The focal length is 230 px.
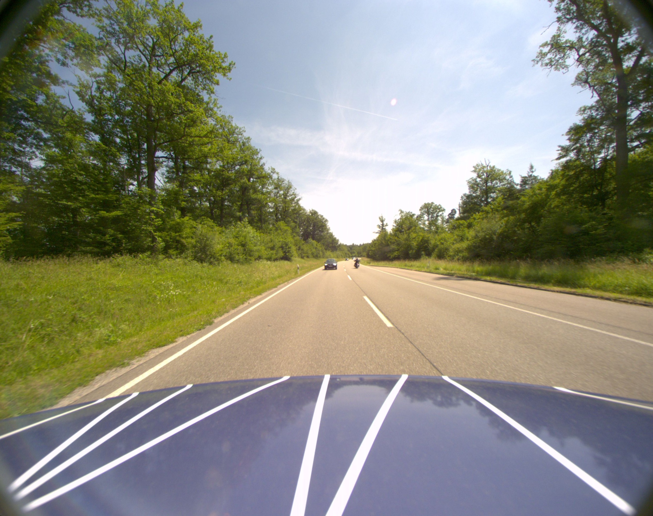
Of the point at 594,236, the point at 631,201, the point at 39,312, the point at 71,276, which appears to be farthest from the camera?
the point at 631,201

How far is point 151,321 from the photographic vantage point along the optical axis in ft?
23.5

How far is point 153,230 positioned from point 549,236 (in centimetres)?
3055

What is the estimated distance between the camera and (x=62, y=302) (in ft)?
21.9

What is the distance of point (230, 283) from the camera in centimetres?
1512

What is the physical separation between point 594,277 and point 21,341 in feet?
66.3

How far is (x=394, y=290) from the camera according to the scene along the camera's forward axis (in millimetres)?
11352

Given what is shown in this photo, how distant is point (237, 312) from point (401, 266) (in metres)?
26.3

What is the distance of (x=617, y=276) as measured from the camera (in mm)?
10436

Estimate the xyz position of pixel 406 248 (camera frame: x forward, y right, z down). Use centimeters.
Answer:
(4406, 1522, -225)

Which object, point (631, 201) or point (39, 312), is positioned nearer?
point (39, 312)

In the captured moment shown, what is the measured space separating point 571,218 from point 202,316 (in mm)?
22587

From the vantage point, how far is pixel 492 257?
2259cm

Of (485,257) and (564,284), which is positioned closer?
(564,284)

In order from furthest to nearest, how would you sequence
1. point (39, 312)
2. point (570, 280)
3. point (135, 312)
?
point (570, 280), point (135, 312), point (39, 312)

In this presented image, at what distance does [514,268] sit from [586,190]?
16.4m

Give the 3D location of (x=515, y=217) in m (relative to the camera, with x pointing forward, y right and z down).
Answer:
(21.24, 17.39, -4.00)

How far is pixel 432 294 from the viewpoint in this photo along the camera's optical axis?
9.71 meters

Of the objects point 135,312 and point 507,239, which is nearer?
point 135,312

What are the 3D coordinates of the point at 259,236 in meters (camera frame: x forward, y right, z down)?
(35.19, -10.50, -3.62)

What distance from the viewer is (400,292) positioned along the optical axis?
34.5 ft

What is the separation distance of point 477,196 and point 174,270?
65.7m

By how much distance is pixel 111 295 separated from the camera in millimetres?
8525
